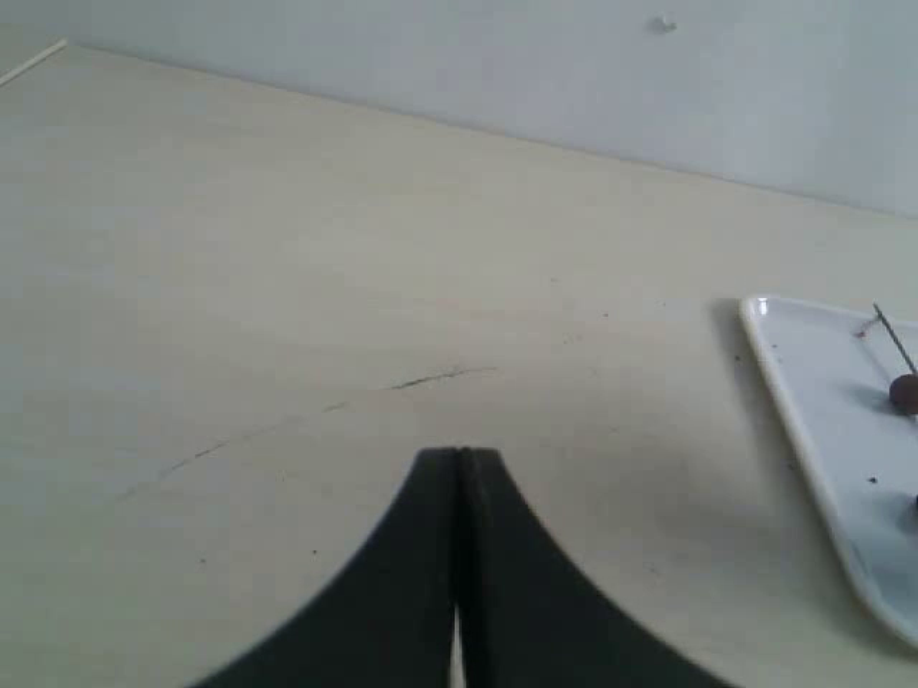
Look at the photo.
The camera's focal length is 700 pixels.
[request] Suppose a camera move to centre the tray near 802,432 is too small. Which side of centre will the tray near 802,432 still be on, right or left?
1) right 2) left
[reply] 1
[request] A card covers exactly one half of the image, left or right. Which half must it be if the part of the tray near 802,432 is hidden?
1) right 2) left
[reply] 1
